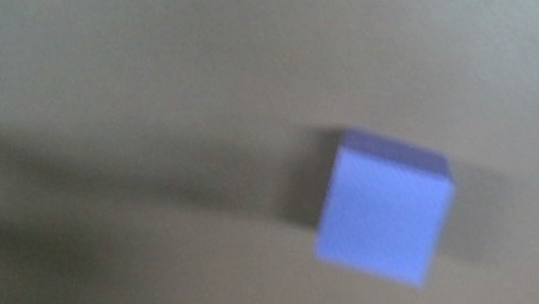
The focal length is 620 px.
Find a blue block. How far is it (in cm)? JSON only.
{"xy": [390, 187], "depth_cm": 31.4}
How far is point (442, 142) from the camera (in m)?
0.359
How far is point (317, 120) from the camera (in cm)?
35.8
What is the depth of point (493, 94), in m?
0.346
